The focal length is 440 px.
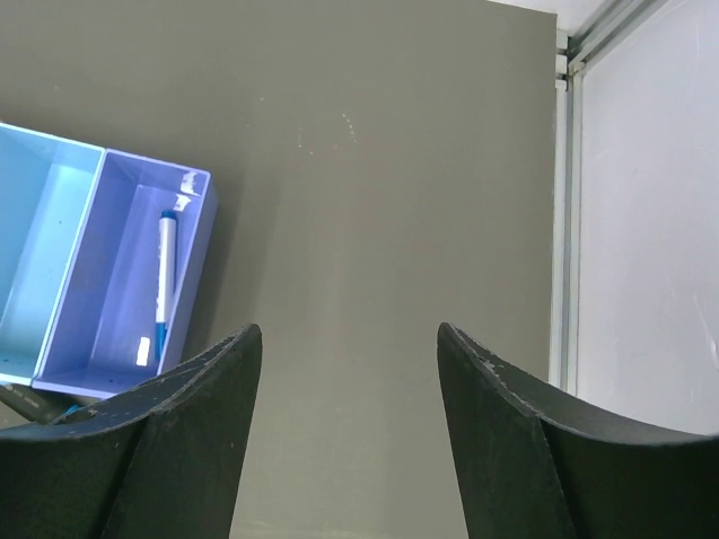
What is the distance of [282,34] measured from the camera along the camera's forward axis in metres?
0.422

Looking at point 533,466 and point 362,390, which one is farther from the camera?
point 362,390

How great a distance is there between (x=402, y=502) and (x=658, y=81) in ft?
1.441

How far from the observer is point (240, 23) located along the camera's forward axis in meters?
0.417

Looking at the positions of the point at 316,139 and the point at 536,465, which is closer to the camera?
the point at 536,465

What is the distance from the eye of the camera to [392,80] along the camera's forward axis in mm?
431

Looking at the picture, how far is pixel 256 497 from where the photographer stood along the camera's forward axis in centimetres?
36.1

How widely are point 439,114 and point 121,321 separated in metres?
0.345

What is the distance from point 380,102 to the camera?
42.6cm

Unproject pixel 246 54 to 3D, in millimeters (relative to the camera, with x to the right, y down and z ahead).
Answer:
(-106, -202, 414)

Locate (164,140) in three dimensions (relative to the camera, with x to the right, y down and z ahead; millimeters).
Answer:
(-174, -115, 392)

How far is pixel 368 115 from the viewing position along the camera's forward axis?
42.3 cm

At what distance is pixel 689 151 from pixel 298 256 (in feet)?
1.100

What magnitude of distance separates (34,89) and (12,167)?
0.333ft

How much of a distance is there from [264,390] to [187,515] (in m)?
0.300

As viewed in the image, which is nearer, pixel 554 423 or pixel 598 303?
pixel 554 423

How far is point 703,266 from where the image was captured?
331 mm

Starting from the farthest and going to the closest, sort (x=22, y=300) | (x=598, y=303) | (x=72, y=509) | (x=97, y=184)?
(x=598, y=303)
(x=22, y=300)
(x=97, y=184)
(x=72, y=509)

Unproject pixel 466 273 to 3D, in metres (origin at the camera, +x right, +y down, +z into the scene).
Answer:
(0.100, 0.004, 0.415)

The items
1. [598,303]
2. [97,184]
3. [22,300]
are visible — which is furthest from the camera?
[598,303]

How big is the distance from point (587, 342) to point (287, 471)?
323 millimetres

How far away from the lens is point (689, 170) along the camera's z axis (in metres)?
0.354

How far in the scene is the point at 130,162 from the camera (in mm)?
325
